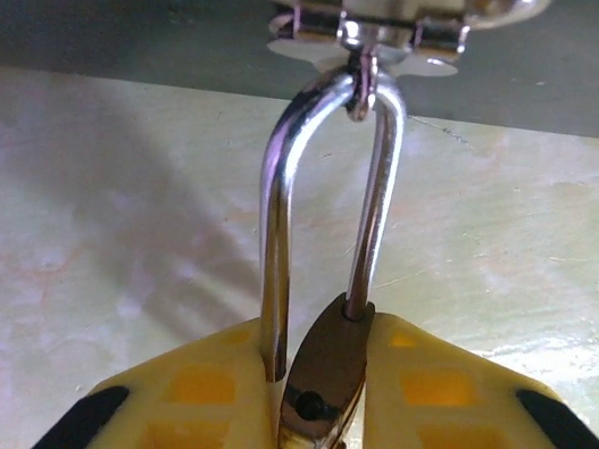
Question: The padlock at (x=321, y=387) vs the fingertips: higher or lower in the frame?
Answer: lower

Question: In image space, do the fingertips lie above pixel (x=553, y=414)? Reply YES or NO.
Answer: YES

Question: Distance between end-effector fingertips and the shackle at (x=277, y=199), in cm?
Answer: approx. 3.9 centimetres

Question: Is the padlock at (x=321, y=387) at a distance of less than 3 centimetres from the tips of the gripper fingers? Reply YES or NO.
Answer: YES

